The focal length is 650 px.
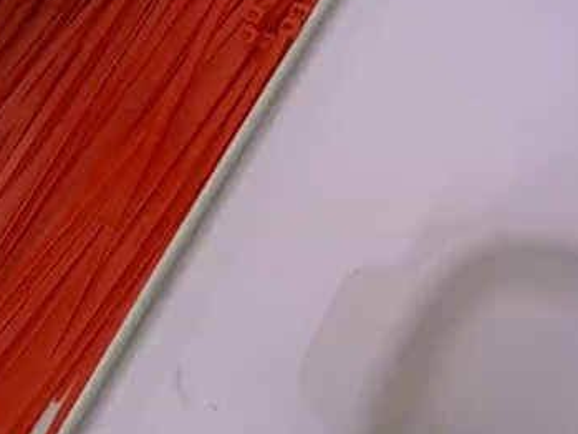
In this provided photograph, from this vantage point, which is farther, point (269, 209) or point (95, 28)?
point (95, 28)

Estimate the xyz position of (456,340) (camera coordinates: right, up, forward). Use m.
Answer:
(0.068, -0.051, 0.262)

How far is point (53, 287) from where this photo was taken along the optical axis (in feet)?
0.990

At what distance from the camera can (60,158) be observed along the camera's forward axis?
1.061 ft

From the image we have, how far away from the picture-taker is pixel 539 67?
0.300 meters

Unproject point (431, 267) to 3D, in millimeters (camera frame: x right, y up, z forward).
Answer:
(52, -19, 235)

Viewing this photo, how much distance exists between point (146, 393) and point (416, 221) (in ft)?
0.464

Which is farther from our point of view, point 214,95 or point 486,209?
point 214,95

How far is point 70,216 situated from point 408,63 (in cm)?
17.6

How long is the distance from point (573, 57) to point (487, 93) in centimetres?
4.2

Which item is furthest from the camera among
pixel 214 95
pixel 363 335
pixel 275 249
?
pixel 214 95

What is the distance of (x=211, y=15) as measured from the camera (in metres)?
0.331

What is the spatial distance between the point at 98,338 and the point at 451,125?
0.187m

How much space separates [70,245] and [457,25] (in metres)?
0.212

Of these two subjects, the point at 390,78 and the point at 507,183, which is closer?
the point at 507,183

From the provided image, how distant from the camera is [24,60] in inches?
13.76

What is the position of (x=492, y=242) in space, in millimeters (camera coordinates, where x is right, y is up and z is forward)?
(75, -10, 239)

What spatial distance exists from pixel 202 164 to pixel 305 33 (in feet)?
0.262

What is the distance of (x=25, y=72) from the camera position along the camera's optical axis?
1.136ft

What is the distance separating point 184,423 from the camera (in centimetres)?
27.5

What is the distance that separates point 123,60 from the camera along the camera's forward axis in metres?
0.334

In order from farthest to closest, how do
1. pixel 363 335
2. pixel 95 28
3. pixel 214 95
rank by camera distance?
pixel 95 28 > pixel 214 95 > pixel 363 335

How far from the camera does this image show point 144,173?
31.3 cm
